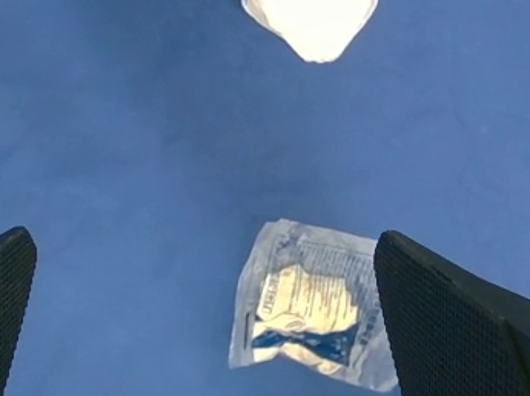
To reach the plastic bag seen at [309, 307], the hand has to go right.
The forward distance from the fingertips along the gripper's axis to the plastic bag seen at [309, 307] is 10 centimeters.
